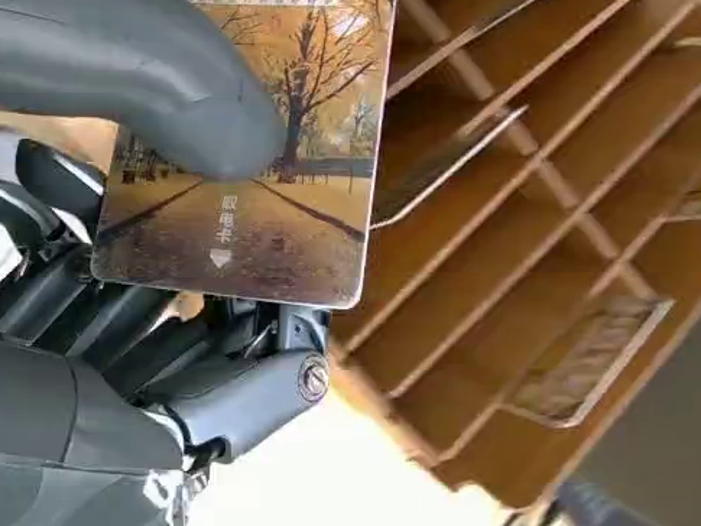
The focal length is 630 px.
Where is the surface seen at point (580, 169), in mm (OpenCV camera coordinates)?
(90, -37, 258)

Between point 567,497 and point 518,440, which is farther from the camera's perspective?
point 567,497

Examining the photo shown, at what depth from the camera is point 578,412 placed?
0.218 metres

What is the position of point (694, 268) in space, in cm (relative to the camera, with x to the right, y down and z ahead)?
(13.7, 0.2, 27.0)

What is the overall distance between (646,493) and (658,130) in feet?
0.721

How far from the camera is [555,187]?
24.6 cm

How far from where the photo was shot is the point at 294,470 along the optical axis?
357 mm

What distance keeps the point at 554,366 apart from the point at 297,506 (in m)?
0.195

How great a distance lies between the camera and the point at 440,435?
244 millimetres

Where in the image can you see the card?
(304, 205)

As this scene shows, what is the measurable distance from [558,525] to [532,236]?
358 mm

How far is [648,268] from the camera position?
11.08 inches

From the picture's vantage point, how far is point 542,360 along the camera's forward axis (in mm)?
247

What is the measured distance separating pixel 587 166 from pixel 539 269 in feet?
0.150

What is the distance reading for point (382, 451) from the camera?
0.399 meters

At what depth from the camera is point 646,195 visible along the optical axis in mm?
269

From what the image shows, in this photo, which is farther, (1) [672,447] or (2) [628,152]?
(1) [672,447]
